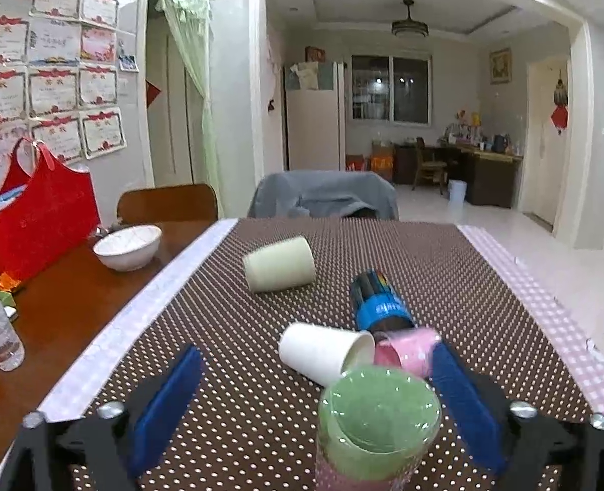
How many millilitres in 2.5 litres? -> 2500 mL
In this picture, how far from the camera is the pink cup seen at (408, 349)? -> approx. 1 ft
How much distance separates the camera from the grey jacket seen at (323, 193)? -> approx. 3 ft
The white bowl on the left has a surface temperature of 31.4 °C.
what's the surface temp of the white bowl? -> 31.4 °C
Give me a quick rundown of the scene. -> A two-fingered gripper with blue pads is over a table covered by a brown polka-dot cloth, with several cups and a dark cylindrical item with a blue band on it. A red bag and a white bowl sit on the wooden table to the left. Behind is a home interior with a fridge, a window, a desk and certificates on the wall.
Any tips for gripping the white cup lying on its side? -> Grip lightly so it doesn't crush or roll.
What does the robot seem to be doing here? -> It looks to be picking up or sorting the cups on the table.
